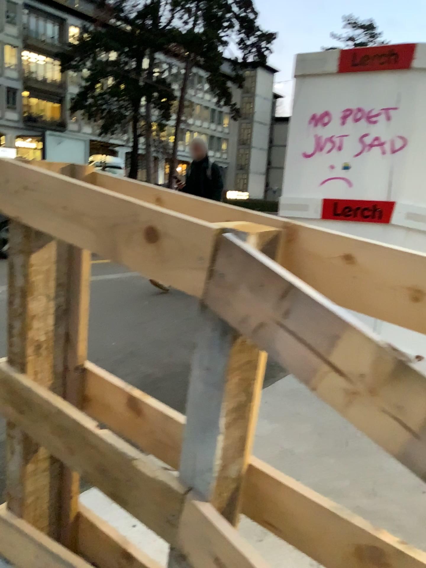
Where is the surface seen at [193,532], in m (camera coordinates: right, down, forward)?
(-0.04, 0.48, 0.89)

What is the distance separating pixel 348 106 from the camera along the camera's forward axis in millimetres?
3264

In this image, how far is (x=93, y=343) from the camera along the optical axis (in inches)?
133

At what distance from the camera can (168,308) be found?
4102 millimetres

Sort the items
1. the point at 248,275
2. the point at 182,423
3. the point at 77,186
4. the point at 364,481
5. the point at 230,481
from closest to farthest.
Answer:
the point at 248,275
the point at 230,481
the point at 77,186
the point at 182,423
the point at 364,481

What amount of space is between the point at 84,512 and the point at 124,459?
691 millimetres

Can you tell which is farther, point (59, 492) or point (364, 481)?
point (364, 481)

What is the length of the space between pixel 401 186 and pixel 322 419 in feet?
5.54

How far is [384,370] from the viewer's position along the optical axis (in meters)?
0.66

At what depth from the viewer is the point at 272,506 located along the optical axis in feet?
3.25

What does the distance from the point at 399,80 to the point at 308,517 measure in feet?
9.60

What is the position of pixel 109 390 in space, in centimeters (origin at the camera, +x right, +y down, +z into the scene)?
(-28, 31, 128)

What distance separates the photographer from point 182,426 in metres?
1.06

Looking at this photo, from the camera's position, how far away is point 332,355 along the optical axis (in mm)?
699

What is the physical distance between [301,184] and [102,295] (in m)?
2.12

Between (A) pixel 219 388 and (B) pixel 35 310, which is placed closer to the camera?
(A) pixel 219 388

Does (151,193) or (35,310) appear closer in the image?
(151,193)

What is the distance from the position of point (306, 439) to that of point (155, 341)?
152 centimetres

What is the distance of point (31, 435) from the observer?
44.3 inches

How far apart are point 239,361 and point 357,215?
2647 millimetres

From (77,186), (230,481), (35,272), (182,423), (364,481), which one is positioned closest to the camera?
(230,481)

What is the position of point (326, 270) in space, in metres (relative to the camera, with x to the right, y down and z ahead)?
(0.21, -0.01, 0.87)

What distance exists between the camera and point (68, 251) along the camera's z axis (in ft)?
3.86
